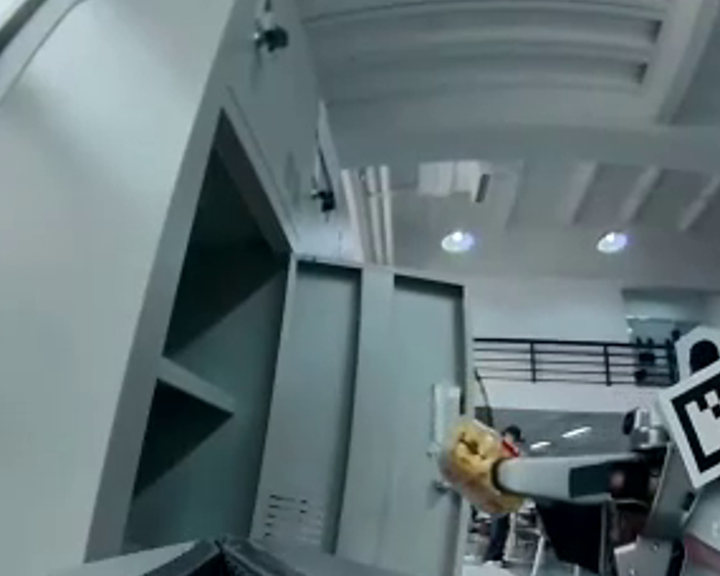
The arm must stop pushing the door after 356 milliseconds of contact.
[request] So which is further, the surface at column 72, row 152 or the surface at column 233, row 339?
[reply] The surface at column 233, row 339 is deeper.
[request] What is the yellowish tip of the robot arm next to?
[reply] It is next to the outer edge of the open cabinet door.
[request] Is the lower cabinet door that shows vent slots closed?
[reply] No, that door is swung open.
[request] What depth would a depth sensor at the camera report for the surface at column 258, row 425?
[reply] About 43.6 cm.
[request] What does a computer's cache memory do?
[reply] It keeps often-used data close to the processor so that it can be reached faster.
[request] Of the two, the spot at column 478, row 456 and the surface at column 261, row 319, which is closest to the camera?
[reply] The closer one is the spot at column 478, row 456.
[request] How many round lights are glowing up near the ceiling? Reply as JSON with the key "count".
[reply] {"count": 2}
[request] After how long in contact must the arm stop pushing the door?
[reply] It must stop pushing after 356 milliseconds of contact.
